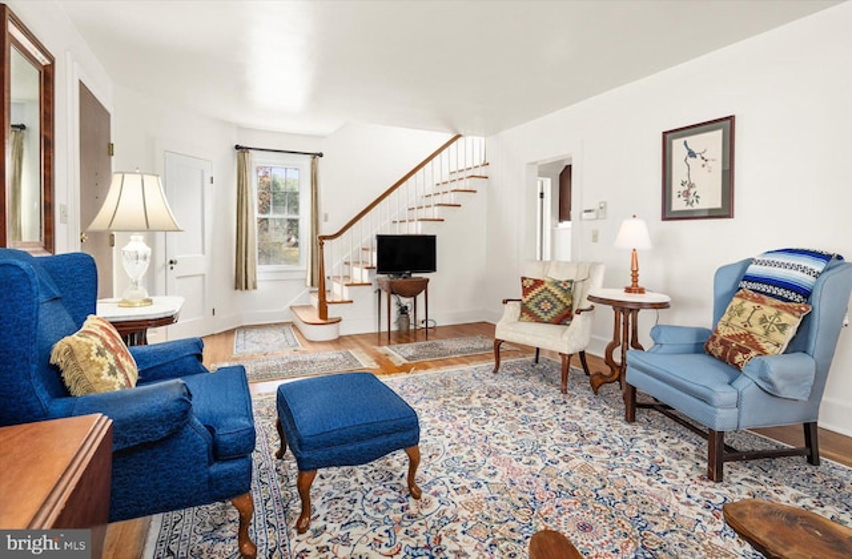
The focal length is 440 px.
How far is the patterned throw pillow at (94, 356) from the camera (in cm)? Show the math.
Edge pixels: (89, 315), (134, 388)
Actual size: about 28.5 cm
Size in pixels = sqrt((134 - 89)^2 + (388 - 315)^2) = 86 px
Depth = focal length * actual size / size in pixels = 440 * 28.5 / 86 = 145.8 cm
